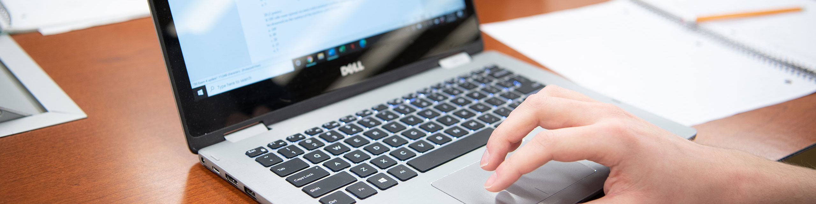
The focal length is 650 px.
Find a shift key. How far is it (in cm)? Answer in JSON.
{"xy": [329, 184], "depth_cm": 47.2}
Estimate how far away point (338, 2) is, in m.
0.634
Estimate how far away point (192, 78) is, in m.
0.541
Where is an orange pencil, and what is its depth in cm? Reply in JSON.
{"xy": [747, 14], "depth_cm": 90.9}
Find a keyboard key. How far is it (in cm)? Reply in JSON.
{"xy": [450, 151], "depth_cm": 53.0}
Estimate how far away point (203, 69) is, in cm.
54.7
